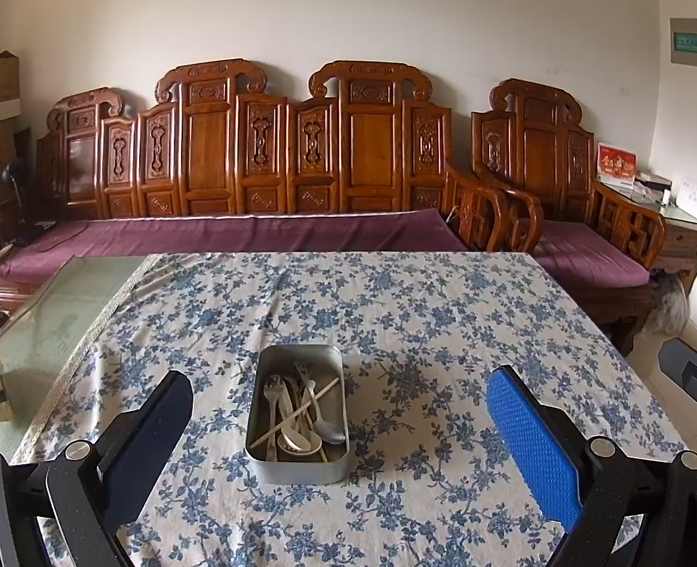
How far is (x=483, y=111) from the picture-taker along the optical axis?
1469mm

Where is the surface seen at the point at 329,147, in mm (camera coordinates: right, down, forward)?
(-78, -566, 1456)

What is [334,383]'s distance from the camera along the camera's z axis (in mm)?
543

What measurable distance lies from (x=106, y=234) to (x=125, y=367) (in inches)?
41.12

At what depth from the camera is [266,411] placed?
49.2cm

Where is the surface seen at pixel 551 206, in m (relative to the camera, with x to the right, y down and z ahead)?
(0.980, -0.361, 1.549)

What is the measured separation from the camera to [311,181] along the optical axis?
4.892 ft

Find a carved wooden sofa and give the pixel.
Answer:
(252, 173)

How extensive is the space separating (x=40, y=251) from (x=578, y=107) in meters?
2.550

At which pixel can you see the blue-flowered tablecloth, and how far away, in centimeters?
[401,328], 67.4 centimeters

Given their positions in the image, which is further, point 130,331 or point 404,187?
point 404,187

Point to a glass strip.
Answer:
(54, 322)

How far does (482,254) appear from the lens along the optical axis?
959 millimetres

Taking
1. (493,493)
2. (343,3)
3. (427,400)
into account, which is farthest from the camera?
(343,3)

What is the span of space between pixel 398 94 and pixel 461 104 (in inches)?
12.03

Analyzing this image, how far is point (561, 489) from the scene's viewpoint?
65 millimetres

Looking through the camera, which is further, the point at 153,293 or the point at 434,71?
the point at 434,71

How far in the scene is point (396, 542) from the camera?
1.089ft

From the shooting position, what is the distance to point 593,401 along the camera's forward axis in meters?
0.494

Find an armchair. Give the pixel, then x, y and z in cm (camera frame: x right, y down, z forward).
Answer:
(568, 196), at (108.6, -41.6, 153.5)

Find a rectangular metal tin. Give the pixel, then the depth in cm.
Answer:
[298, 468], 37.4 cm

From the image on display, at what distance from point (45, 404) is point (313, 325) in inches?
20.37
